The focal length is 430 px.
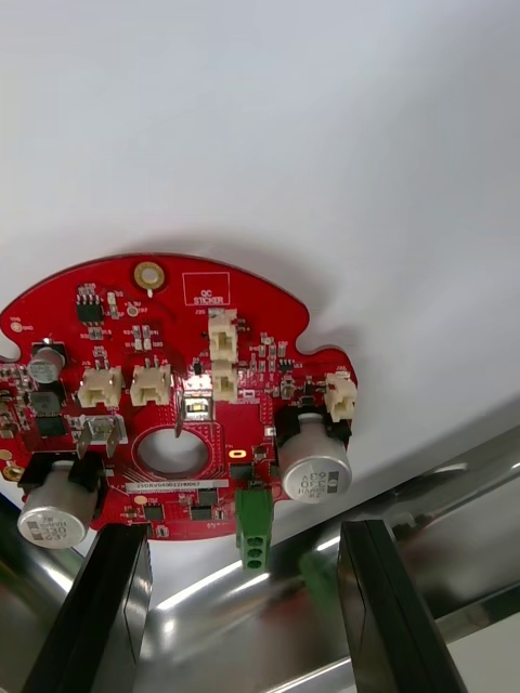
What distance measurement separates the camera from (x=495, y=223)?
99mm

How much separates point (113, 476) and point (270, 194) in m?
0.083

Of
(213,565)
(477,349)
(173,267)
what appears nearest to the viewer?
(173,267)

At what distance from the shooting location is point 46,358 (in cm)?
9.1

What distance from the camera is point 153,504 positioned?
0.120 meters

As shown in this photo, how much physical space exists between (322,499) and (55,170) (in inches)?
3.74

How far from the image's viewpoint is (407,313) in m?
0.107

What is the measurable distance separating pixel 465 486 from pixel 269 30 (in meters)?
0.124

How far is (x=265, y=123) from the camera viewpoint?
9.0cm

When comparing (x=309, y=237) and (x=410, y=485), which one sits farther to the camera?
(x=410, y=485)

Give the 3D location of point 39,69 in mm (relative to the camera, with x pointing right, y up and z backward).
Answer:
(-43, 54, -85)

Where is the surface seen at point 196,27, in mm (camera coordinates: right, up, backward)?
(-11, 61, -84)

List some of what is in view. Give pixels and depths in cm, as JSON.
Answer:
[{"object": "circuit board", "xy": [174, 410], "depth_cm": 10.3}]

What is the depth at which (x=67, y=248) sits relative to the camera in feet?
0.323

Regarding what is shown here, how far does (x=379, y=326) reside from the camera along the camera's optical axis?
10.8 cm

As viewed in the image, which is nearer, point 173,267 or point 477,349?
point 173,267

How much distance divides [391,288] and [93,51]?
0.272ft

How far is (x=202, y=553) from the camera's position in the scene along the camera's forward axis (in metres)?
0.134
